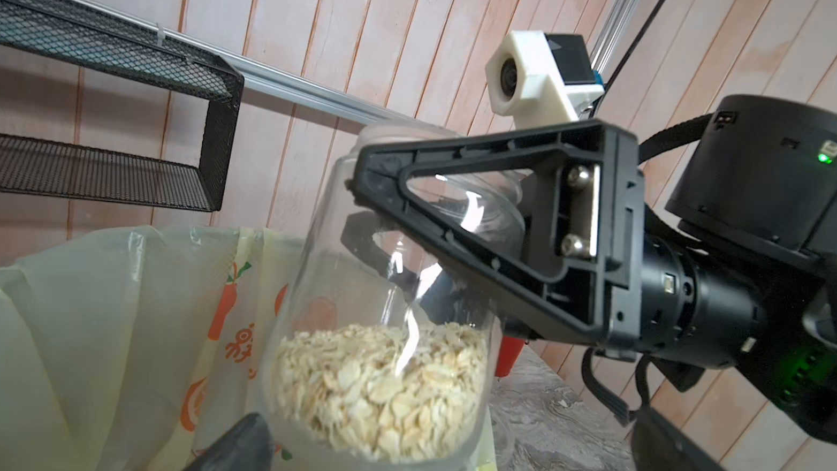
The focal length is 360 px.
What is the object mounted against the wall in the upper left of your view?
It is a black metal mesh shelf.

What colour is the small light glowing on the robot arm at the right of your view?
Green

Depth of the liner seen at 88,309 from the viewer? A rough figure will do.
Maybe 21 cm.

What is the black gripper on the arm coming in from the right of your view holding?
It is holding a clear jar of oats.

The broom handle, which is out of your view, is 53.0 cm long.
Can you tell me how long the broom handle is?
The broom handle is 53.0 cm long.

